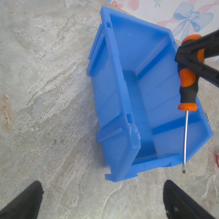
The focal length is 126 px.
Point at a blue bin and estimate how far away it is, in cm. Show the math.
Position in the image: (112, 97)
Opposite edges: (126, 14), (145, 170)
Size in the image = √((145 - 126)² + (170 - 14)²) = 157 px
True size ≈ 23.8 cm
Depth = focal length · true size / size in the image = 126 · 23.8 / 157 = 19.1 cm
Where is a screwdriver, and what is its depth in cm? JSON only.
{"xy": [187, 91], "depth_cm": 15.7}
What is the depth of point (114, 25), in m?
0.212
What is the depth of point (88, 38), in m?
0.313
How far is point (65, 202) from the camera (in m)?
0.188
